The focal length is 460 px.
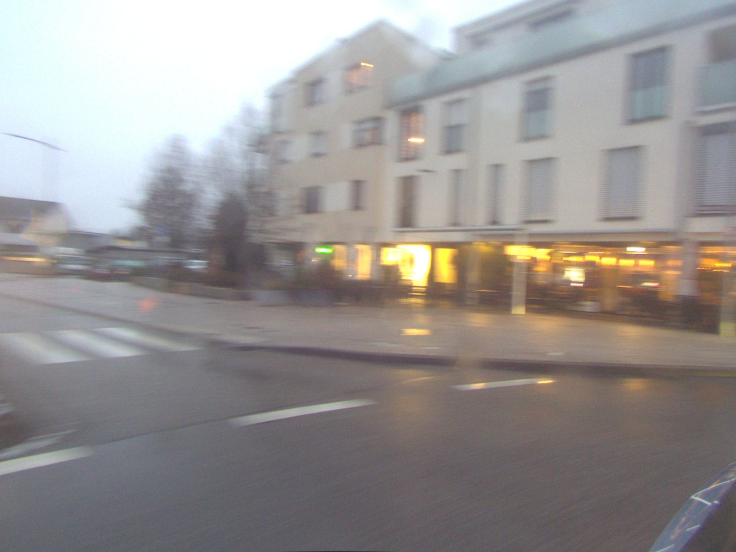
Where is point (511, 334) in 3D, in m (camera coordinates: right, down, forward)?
(3.00, 1.19, 9.84)

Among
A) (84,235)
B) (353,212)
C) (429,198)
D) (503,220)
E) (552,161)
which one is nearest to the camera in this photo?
(552,161)

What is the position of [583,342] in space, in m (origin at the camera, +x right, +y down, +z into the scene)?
(4.14, 1.24, 9.09)

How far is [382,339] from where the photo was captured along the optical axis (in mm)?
9204

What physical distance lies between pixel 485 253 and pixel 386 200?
570cm

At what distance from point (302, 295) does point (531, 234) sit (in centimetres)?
934

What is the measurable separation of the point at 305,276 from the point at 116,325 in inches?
266

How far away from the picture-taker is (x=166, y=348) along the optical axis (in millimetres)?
8156

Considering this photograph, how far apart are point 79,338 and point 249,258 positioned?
16.0m

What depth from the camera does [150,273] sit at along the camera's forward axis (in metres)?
26.3

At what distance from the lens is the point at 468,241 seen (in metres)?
21.9

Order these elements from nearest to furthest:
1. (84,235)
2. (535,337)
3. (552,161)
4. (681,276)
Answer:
(535,337) < (681,276) < (552,161) < (84,235)

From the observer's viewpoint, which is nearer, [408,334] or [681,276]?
[408,334]

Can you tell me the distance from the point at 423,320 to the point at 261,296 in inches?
257

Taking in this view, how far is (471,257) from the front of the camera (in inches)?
829

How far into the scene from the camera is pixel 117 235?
2340 inches

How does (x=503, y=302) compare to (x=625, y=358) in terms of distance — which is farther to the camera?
(x=503, y=302)

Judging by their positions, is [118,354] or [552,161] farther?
[552,161]

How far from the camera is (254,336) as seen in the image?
32.5ft

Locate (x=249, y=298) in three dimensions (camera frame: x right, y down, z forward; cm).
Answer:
(-481, 89, 1824)

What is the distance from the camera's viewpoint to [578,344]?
8876 millimetres

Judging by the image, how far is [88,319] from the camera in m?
11.9

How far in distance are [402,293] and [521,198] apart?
6358 millimetres
